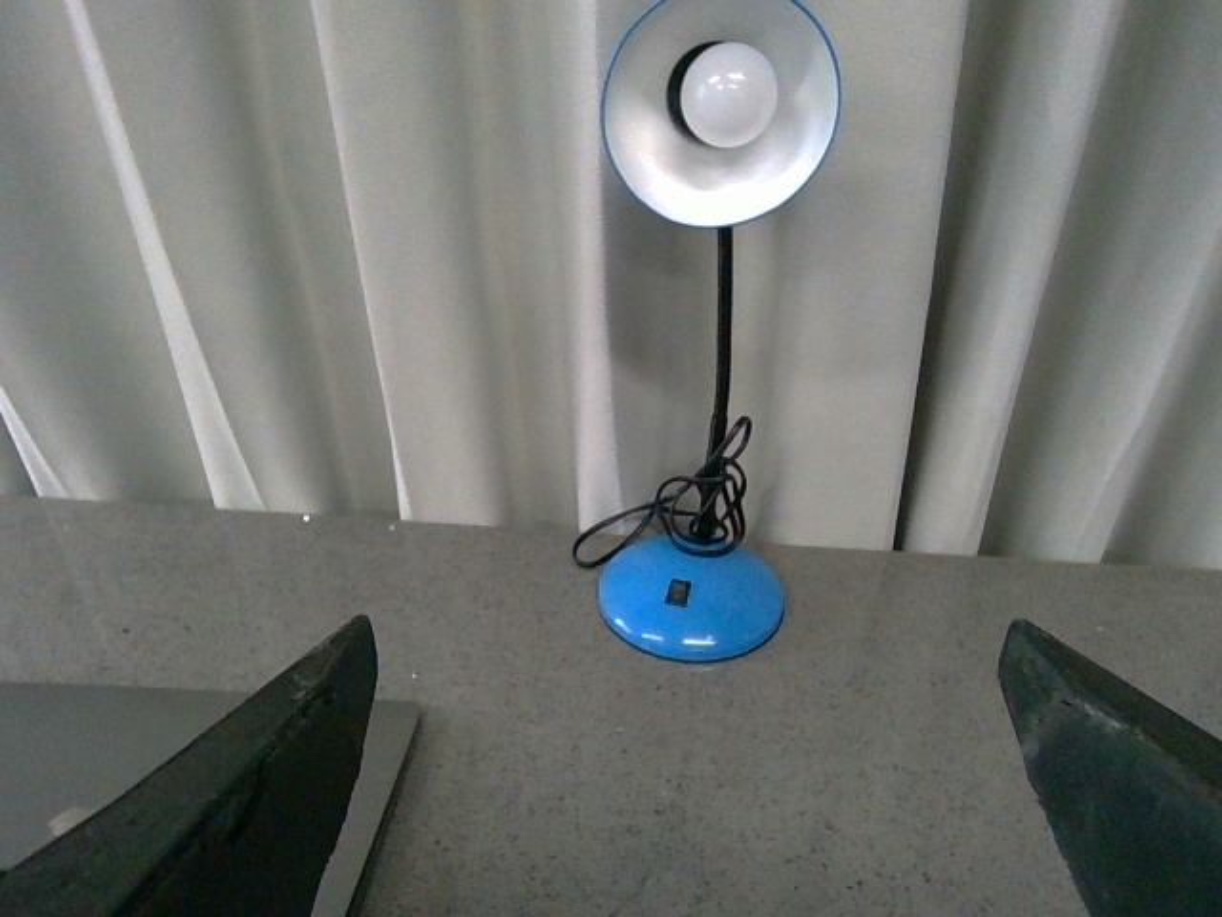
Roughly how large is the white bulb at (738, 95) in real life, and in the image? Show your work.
Real span ≈ 4.6 cm
Edges: (680, 95), (776, 95)
Apparent span = 776 - 680 = 96 px
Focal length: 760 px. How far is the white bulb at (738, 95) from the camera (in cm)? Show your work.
Depth = focal length · real span / apparent span = 760 · 4.6 / 96 = 36.4 cm
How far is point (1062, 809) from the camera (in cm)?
8.7
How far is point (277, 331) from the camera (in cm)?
60.6
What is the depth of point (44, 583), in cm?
58.2
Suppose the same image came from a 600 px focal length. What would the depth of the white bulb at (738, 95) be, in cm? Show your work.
Depth = focal length · real span / apparent span = 600 · 4.6 / 96 = 28.8 cm
